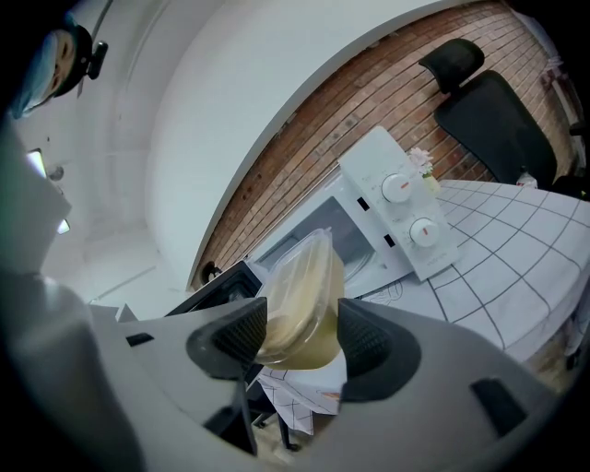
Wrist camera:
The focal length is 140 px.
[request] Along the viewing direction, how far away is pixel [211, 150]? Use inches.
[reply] About 27.5 in
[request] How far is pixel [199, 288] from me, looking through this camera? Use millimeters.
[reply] About 1892 mm
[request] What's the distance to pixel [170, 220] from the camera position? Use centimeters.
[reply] About 128.1 cm
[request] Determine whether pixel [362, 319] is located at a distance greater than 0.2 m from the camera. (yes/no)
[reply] No
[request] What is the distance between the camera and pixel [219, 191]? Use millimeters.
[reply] About 781 mm
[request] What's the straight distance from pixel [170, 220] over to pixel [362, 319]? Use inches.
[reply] About 77.3 in
